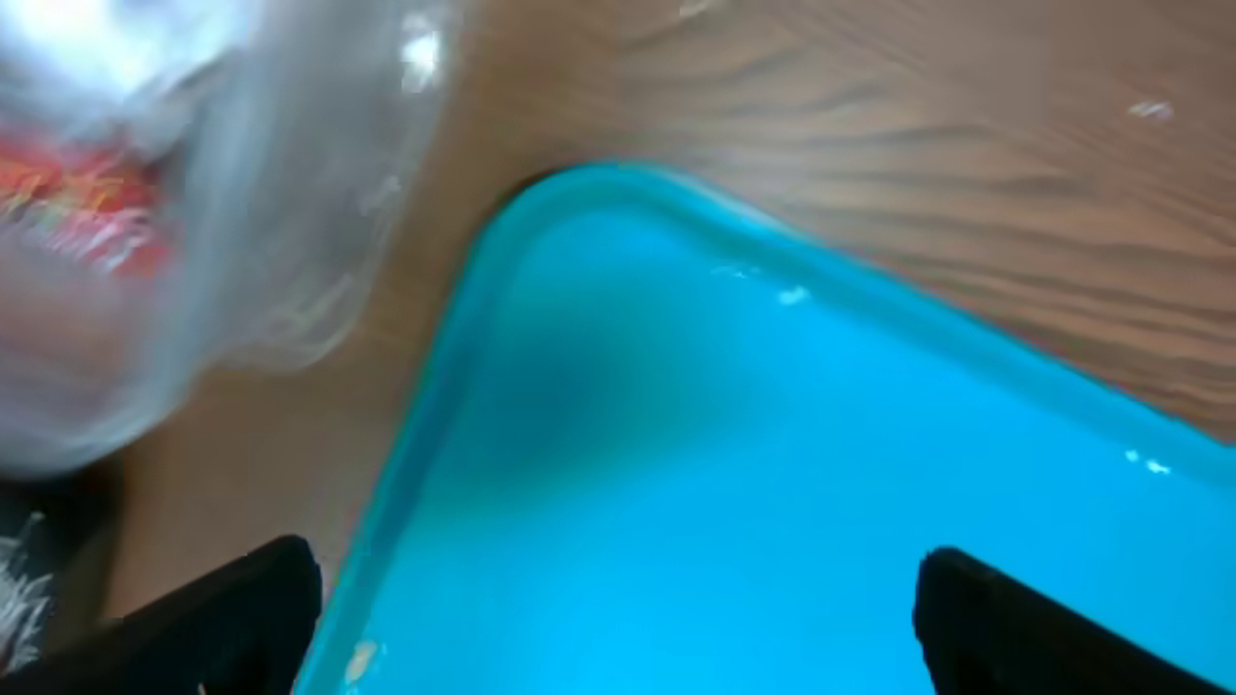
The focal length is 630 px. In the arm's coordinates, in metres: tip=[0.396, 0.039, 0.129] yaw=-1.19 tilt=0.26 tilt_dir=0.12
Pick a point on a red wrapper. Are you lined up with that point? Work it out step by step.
Red wrapper: pixel (76, 195)
Where the gripper would land: (591, 367)
Error right in the picture ≈ -0.152 m
Error up in the picture ≈ 0.057 m
Picture right, in the arm's axes = (cos(yaw), sin(yaw)) = (cos(-1.19), sin(-1.19)) = (0.372, -0.928)
Picture up, in the arm's axes = (-sin(yaw), cos(yaw)) = (0.928, 0.372)
Move = error right * picture right + error up * picture up = -0.152 * (0.372, -0.928) + 0.057 * (0.928, 0.372) = (-0.004, 0.162) m
New position = tip + move = (0.396, 0.039) + (-0.004, 0.162) = (0.392, 0.201) m
Length of the move = sqrt((-0.004)^2 + 0.162^2) = 0.162 m
Lined up (within 0.02 m)? 0.162 >= 0.02, so no
